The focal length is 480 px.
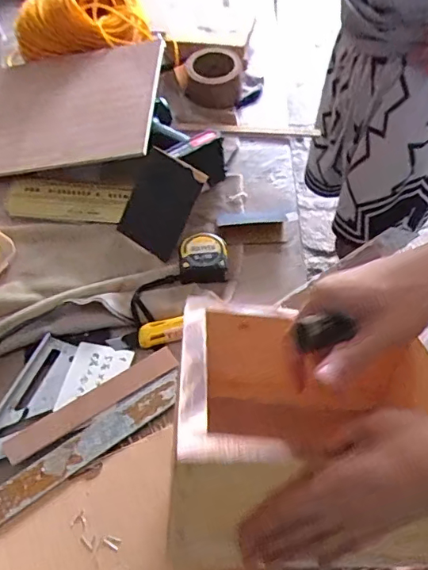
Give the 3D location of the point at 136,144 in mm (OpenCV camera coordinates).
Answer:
(-114, -206, 806)

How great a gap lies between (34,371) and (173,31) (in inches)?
40.78

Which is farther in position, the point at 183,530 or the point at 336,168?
the point at 336,168

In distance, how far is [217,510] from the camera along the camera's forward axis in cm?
32.3

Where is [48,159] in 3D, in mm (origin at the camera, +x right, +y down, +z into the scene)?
(-244, -179, 802)

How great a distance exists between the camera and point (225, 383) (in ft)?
1.633

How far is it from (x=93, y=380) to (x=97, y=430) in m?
0.068

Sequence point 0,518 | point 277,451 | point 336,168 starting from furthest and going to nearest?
point 336,168 > point 0,518 > point 277,451

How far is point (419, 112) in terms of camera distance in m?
0.843

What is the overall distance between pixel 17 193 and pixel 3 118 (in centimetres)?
14.0

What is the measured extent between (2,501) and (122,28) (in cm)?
83.0

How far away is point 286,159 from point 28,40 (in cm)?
51.7

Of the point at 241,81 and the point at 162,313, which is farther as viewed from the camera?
the point at 241,81

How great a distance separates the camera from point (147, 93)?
89.2cm

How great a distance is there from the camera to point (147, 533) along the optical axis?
1.557 feet

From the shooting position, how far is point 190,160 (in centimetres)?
74.9

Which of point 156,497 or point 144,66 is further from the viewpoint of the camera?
point 144,66

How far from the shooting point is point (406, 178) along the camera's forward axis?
36.22 inches

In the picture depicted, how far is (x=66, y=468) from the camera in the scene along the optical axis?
1.710 feet

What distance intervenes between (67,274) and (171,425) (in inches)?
10.87

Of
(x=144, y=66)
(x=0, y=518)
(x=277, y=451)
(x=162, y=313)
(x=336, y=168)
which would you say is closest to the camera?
(x=277, y=451)

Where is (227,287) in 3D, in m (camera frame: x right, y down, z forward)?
(0.021, 0.009, 0.683)

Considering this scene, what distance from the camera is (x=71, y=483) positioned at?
0.511 meters
